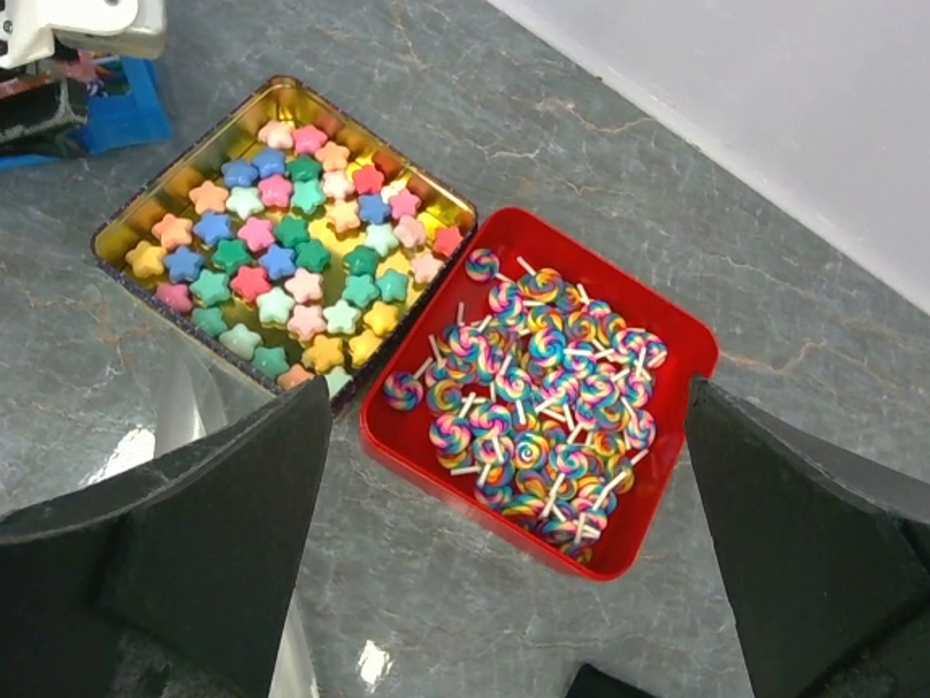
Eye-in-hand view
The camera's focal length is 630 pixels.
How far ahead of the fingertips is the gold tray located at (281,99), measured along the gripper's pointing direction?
It's 31.0 cm.
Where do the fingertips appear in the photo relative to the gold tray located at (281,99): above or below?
The fingertips appear below the gold tray located at (281,99) in the photo.
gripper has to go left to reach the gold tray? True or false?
True.
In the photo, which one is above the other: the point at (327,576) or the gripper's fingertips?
In the photo, the gripper's fingertips are above the point at (327,576).
